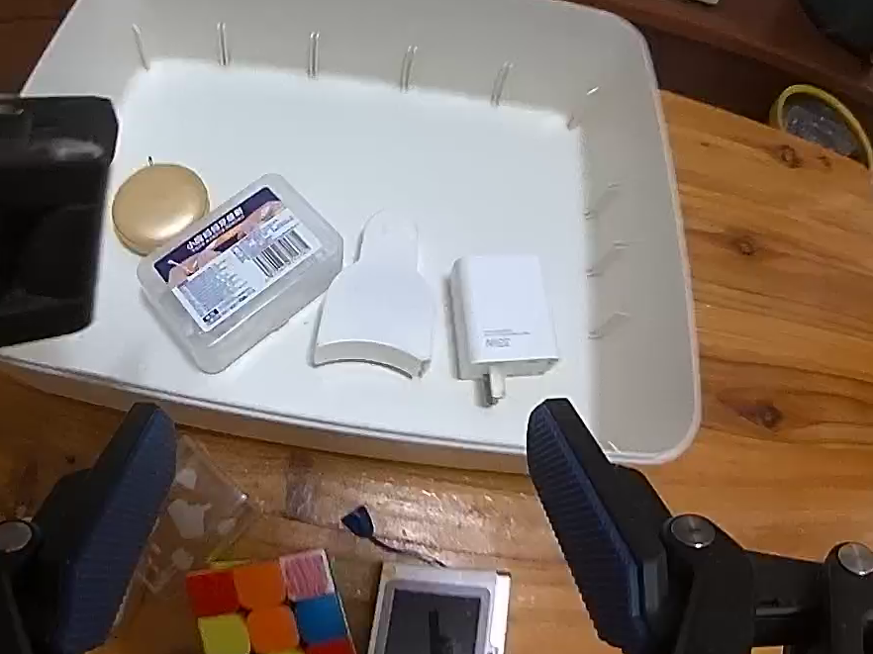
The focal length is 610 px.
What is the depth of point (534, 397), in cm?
28.2
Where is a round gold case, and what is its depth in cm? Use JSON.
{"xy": [159, 203], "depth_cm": 30.7}
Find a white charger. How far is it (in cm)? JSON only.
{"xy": [501, 304], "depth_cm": 27.7}
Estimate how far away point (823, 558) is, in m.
0.240
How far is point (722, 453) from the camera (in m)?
0.272
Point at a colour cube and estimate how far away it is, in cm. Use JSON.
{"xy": [273, 630], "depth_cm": 18.5}
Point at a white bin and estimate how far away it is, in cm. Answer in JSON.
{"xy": [662, 264], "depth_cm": 24.5}
